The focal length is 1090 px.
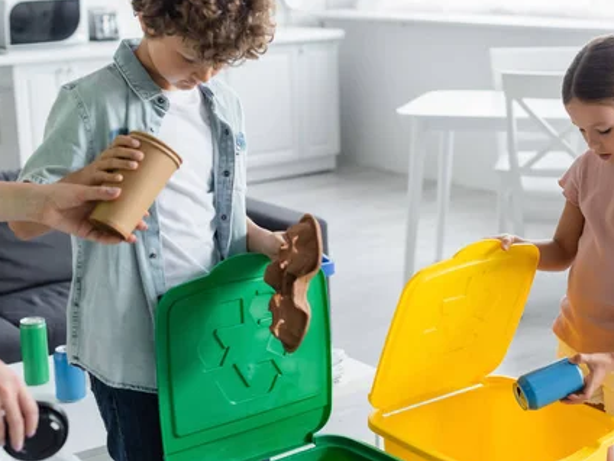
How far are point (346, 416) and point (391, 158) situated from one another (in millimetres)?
3468

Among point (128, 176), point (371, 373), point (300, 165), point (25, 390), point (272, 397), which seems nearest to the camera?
point (25, 390)

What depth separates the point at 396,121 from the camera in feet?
20.4

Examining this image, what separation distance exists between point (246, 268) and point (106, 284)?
201mm

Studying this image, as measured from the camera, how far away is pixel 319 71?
20.2ft

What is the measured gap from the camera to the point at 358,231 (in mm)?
4977

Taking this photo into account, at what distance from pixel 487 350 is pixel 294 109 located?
441 centimetres

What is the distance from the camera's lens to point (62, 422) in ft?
4.11

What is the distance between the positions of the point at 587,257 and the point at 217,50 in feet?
2.34

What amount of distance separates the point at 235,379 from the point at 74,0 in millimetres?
3980

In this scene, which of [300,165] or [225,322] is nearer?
[225,322]

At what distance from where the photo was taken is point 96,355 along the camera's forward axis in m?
1.59

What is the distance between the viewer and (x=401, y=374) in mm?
1698

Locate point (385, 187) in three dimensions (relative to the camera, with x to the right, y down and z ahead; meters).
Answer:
(0.43, -0.23, 5.91)

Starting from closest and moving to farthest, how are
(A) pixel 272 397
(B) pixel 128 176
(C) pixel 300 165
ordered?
1. (B) pixel 128 176
2. (A) pixel 272 397
3. (C) pixel 300 165

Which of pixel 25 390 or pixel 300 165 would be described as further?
pixel 300 165

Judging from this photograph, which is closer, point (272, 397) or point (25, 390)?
point (25, 390)

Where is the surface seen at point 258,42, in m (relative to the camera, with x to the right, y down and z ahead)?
(-0.07, -0.26, 1.50)

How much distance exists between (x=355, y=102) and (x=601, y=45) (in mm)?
4874

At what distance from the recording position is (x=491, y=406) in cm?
187

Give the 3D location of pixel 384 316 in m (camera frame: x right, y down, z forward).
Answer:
(0.27, 0.30, 3.81)

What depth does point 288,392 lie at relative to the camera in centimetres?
166

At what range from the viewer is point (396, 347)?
1646 mm
